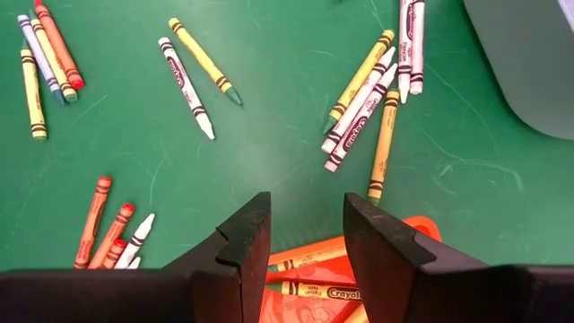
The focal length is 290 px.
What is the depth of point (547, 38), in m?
0.15
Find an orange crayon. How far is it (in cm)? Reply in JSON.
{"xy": [104, 182], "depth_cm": 22.6}
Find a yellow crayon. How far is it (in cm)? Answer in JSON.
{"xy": [206, 63], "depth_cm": 22.7}
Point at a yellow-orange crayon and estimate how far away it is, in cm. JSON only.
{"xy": [29, 62], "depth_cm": 24.3}
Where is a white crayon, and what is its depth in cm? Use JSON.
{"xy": [337, 131], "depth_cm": 21.0}
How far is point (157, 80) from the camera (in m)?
0.24
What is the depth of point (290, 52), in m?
0.23
